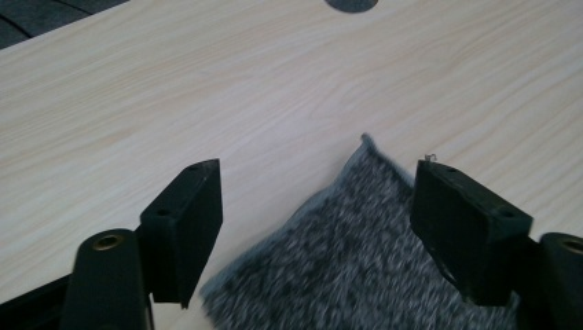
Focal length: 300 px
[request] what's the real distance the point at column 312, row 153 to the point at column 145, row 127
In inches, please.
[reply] They're about 4.6 in apart.
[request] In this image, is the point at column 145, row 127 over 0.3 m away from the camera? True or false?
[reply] False.
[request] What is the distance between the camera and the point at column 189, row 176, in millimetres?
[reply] It's about 90 mm away.
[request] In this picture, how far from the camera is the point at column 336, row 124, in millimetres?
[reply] Roughly 210 mm from the viewpoint.
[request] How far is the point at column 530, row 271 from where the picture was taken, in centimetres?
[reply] It's roughly 6.4 cm from the lens.
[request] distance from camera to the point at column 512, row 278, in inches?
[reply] Its depth is about 2.7 in.
